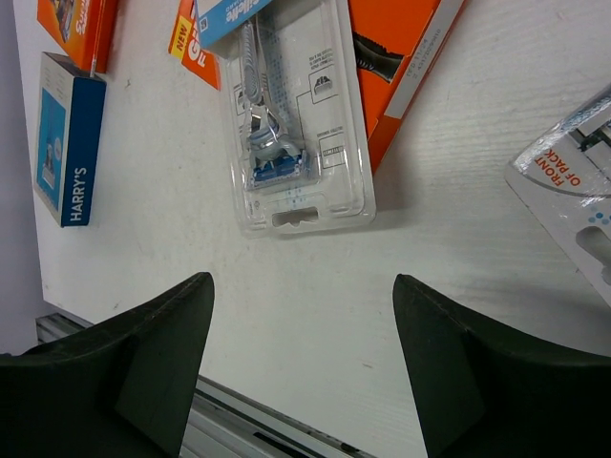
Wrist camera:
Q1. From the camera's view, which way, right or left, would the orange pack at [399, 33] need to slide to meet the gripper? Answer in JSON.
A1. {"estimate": "left"}

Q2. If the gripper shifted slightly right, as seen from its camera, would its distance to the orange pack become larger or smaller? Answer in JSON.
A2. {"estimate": "smaller"}

